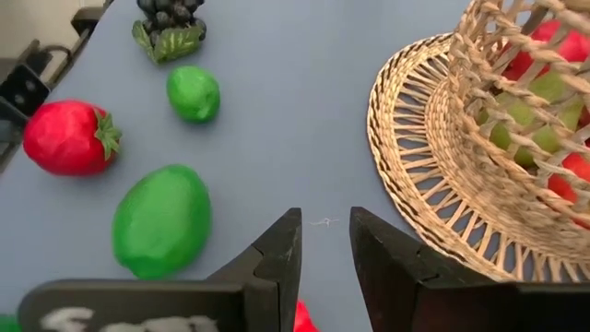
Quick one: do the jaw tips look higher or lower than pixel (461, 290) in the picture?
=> Higher
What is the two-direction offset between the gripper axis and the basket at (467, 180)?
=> Right 0.161 m; down 0.060 m
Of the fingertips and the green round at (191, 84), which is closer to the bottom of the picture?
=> The fingertips
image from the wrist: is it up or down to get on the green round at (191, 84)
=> Up
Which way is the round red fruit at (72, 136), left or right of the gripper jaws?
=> Left
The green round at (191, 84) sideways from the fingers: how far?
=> Left 0.111 m
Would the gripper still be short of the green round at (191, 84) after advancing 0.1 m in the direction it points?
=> Yes
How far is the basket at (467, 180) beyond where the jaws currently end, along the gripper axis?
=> Roughly 0.178 m
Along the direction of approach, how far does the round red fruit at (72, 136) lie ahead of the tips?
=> Roughly 0.130 m
